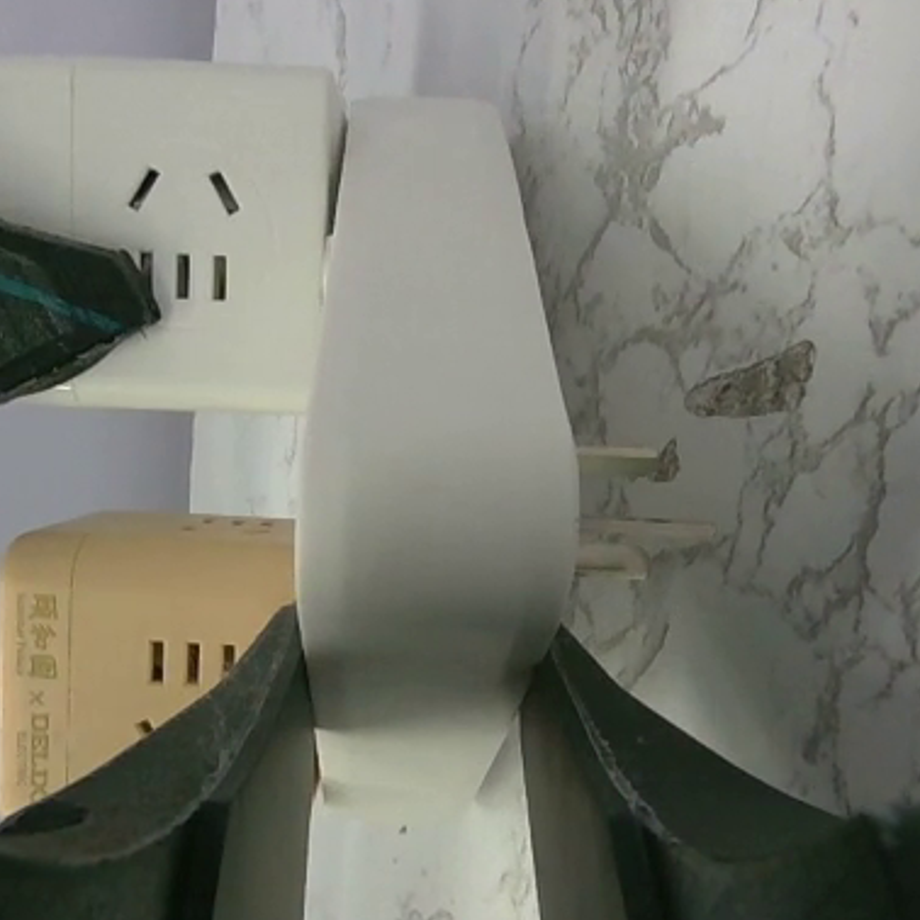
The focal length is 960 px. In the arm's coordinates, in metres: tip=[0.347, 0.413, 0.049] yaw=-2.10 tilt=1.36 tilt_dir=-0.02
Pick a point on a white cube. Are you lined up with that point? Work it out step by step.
White cube: pixel (154, 203)
Where the gripper would land if lowered straight down: (618, 630)
Offset right in the picture: about -0.021 m
Offset up in the picture: about 0.073 m
Picture right, in the arm's axes = (cos(yaw), sin(yaw)) = (cos(-2.10), sin(-2.10)) = (-0.505, -0.863)
Picture up, in the arm's axes = (-sin(yaw), cos(yaw)) = (0.863, -0.505)
Move = offset right * picture right + offset up * picture up = -0.021 * (-0.505, -0.863) + 0.073 * (0.863, -0.505) = (0.074, -0.019) m
Target = tip + move = (0.347, 0.413) + (0.074, -0.019) = (0.421, 0.394) m
Distance to move = sqrt(0.074^2 + (-0.019)^2) = 0.076 m
Lined up (within 0.02 m)? 0.076 >= 0.02, so no
